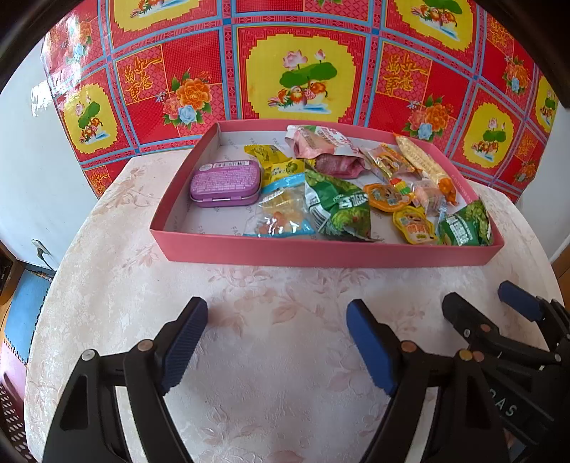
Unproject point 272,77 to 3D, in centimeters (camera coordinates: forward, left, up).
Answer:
(17.8, 0.3, 17.1)

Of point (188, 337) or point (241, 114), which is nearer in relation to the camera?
point (188, 337)

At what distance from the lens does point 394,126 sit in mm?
208

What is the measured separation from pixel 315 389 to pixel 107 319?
0.448 ft

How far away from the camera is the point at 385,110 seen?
19.3 cm

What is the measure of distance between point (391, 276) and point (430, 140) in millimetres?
216

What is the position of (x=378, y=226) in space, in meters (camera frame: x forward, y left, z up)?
(0.159, -0.081, 0.013)

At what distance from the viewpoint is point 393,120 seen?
7.94 inches

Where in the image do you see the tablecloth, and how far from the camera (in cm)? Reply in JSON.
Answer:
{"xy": [249, 285], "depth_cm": 13.0}

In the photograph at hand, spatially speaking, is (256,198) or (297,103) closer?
(256,198)

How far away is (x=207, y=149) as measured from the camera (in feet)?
0.655

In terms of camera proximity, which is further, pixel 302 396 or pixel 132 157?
pixel 132 157

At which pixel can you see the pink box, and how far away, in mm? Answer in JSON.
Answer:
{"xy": [321, 251], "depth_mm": 118}

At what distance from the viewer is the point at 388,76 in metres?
0.160

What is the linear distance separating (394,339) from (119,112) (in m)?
0.341

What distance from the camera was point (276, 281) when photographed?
0.430 feet

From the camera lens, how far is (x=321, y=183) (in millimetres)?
133

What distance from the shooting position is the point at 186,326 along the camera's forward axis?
83 millimetres

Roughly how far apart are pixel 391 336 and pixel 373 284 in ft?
0.188
